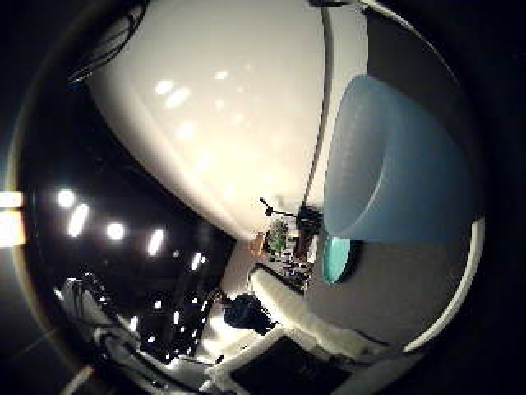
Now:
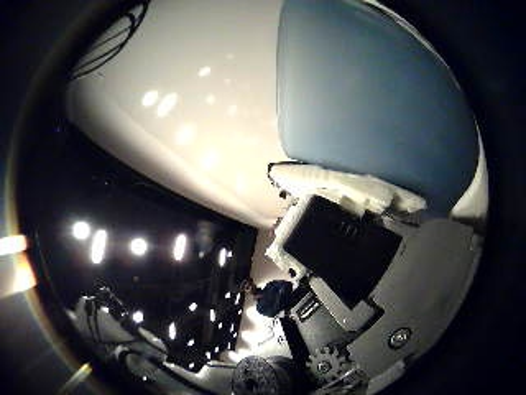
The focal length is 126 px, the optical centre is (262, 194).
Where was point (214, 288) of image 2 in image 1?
[182, 291]
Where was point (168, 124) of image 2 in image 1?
[174, 118]
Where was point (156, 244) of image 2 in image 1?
[134, 233]
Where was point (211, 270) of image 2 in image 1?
[182, 272]
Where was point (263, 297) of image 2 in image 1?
[233, 307]
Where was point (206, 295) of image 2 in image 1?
[172, 296]
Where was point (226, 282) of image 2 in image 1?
[194, 287]
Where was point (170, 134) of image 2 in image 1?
[173, 128]
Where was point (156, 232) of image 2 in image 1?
[136, 221]
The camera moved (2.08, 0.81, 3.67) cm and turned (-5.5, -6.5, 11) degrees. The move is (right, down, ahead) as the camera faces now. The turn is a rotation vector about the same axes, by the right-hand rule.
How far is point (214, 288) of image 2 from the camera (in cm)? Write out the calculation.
Match in image 1: (182, 291)
Lens distortion: too large to triangulate
Depth by eye ~ 377.1 cm
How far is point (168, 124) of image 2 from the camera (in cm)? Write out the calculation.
Match in image 1: (174, 118)
Lens distortion: too large to triangulate
Depth by eye ~ 73.2 cm
